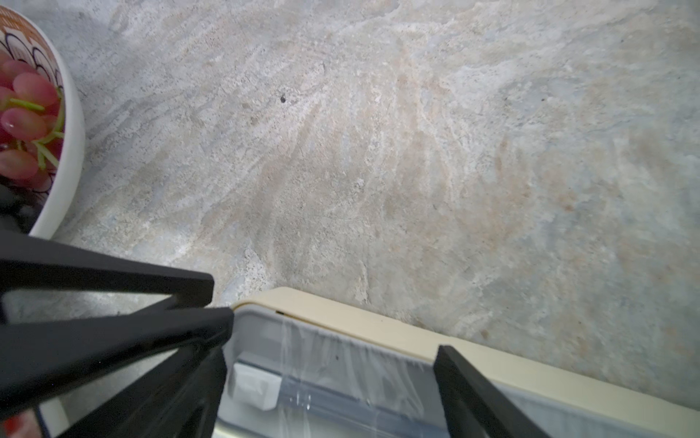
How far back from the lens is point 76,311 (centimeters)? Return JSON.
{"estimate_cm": 17.5}

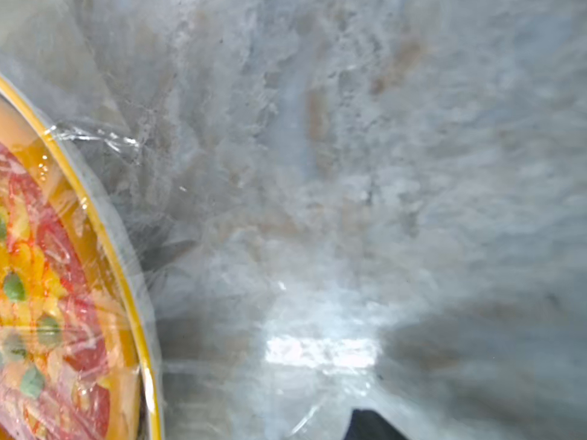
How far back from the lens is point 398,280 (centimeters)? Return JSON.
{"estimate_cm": 11.2}

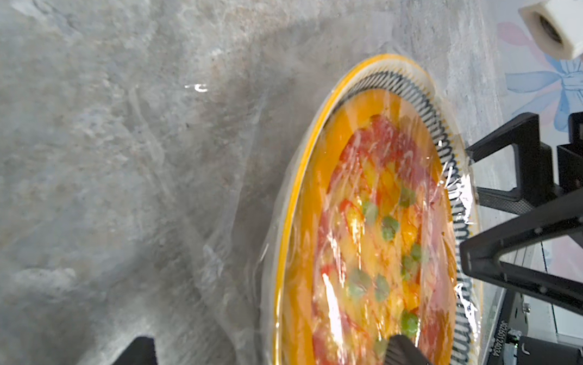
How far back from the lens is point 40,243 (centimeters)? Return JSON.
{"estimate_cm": 9.4}

